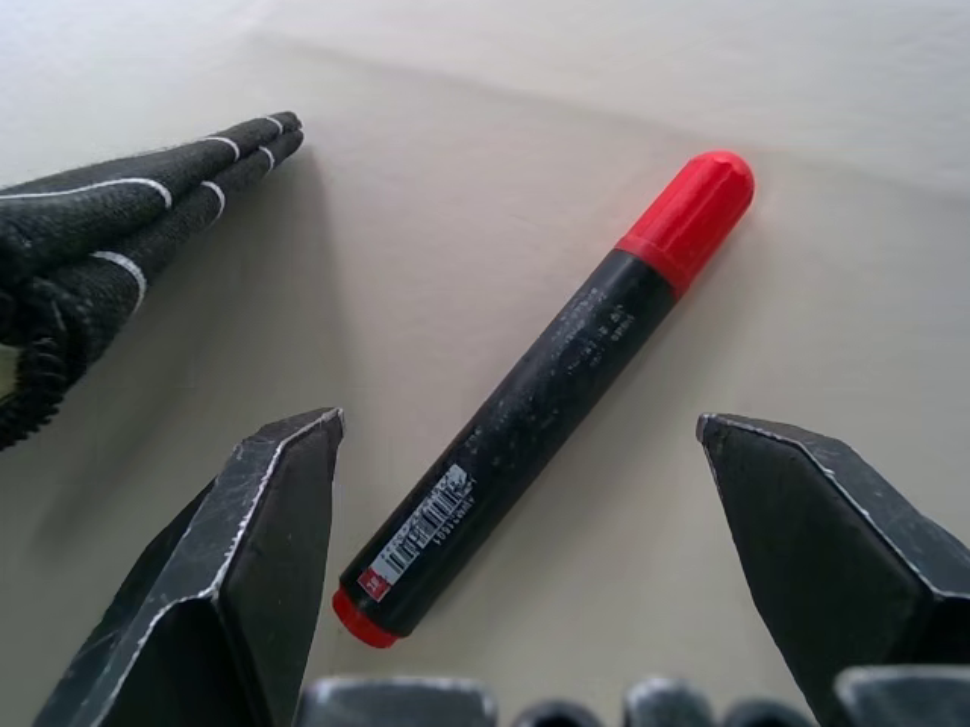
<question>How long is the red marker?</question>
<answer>124 mm.</answer>
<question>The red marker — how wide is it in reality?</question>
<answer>17 mm.</answer>
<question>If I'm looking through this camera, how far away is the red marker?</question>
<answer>119 mm.</answer>
